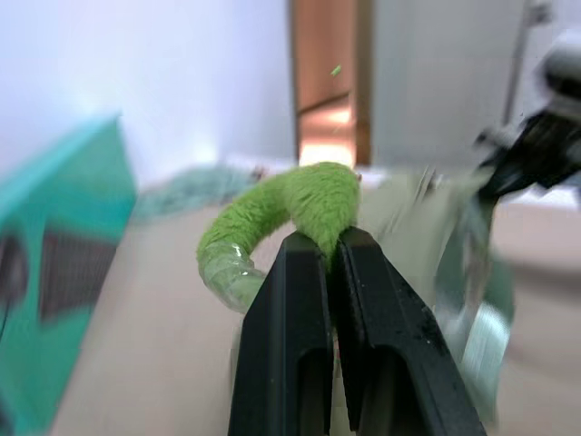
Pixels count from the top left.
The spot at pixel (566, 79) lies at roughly 9.8 in from the camera.
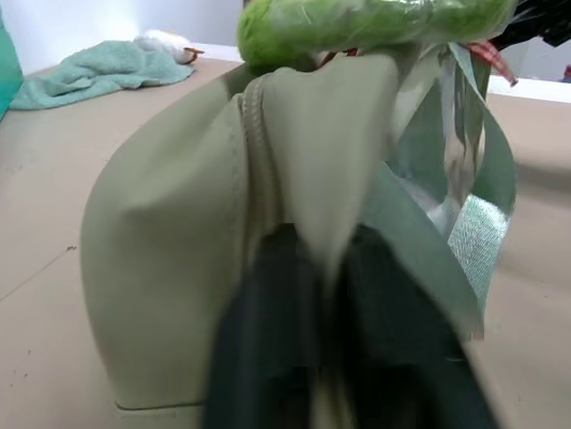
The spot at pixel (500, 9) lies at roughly 4.3 in from the camera.
